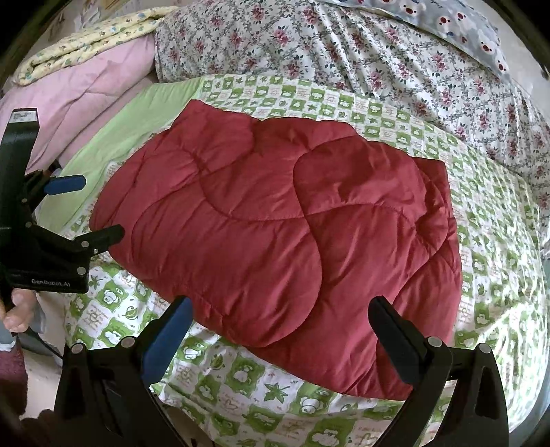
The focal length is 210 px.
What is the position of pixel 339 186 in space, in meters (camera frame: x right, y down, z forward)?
(0.060, -0.049, 0.201)

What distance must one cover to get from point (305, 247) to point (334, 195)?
0.064 m

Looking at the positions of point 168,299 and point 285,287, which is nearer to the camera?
point 285,287

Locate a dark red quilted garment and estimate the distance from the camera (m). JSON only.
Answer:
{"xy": [285, 237], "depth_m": 0.172}

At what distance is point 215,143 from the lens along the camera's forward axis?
0.253 metres

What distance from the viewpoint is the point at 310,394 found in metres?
0.170

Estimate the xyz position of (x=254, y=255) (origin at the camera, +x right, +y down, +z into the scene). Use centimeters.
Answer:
(-1.9, 1.6, 16.5)

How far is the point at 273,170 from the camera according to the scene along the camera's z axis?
212 millimetres

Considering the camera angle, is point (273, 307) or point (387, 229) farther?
point (387, 229)

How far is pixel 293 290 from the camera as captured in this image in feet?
0.504

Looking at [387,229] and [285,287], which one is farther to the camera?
[387,229]

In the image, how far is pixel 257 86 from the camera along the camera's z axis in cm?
50.7

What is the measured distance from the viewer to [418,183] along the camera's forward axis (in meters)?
0.210

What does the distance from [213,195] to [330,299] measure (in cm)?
14.4

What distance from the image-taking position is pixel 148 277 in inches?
7.34

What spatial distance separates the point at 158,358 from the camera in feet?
0.213

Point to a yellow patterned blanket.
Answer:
(89, 45)

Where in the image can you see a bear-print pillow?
(447,24)

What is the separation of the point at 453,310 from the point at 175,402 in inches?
13.46

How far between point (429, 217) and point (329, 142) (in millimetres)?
151

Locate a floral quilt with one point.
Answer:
(343, 58)

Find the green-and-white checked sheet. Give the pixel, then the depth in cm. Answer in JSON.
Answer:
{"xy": [261, 388], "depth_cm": 18.1}
